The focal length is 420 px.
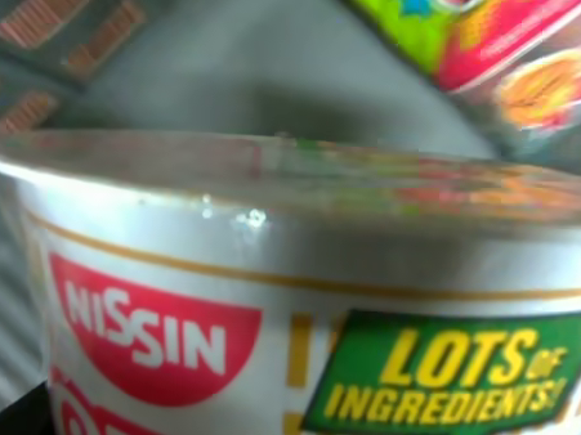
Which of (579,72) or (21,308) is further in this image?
(21,308)

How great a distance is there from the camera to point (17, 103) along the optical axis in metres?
0.11

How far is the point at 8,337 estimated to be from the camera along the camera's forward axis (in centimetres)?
15.6

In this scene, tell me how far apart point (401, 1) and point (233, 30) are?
0.187 feet

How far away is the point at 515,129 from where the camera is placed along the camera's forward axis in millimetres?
123

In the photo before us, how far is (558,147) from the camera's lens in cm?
12.2

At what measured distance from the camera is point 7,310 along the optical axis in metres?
0.15

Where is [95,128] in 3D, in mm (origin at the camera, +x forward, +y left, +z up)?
(144, 67, 31)

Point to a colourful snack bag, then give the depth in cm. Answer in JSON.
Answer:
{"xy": [501, 46], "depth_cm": 10.8}

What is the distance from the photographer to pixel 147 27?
0.14 meters

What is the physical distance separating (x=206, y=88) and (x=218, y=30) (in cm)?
2.0

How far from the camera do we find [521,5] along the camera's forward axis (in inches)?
3.98

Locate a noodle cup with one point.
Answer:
(321,318)

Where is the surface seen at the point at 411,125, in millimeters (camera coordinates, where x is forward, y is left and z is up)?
(146, -43, 32)

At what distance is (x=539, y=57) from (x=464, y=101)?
0.02 metres

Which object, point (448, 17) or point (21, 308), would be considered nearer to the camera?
point (448, 17)

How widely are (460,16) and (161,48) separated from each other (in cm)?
9.6

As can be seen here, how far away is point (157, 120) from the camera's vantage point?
14.6 cm

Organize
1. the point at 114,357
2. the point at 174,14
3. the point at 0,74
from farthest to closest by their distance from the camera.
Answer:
the point at 174,14
the point at 0,74
the point at 114,357
